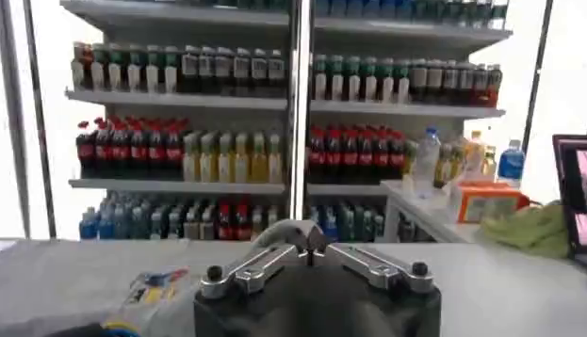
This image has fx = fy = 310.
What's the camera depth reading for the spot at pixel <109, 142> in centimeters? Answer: 129 cm
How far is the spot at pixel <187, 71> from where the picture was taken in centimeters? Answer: 129 cm
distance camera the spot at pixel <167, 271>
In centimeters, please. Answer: 49 cm
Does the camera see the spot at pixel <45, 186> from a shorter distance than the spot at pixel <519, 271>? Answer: No
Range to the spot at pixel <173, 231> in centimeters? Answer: 135 cm
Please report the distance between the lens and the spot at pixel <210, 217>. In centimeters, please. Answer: 136 cm
